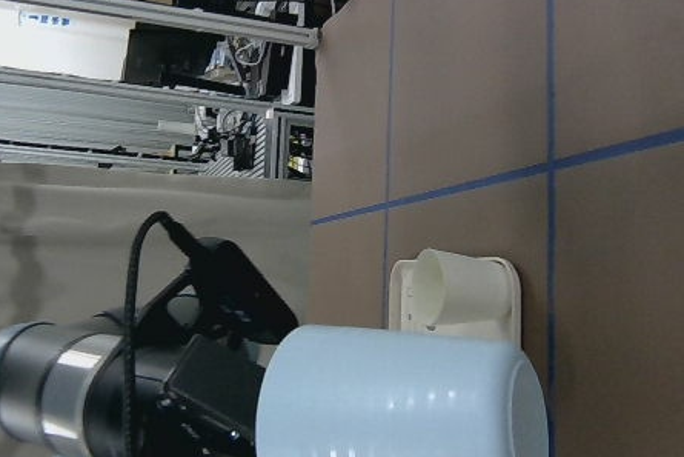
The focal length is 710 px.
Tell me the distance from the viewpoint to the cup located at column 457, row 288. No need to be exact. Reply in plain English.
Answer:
The cup located at column 457, row 288 sits 69 centimetres from the camera.
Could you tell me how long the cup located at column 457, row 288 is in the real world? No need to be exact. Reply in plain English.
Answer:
A ruler laid along the cup located at column 457, row 288 would read about 10 centimetres.
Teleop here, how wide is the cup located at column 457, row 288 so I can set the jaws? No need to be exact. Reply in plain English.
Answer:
For the cup located at column 457, row 288, the width is 6 centimetres.
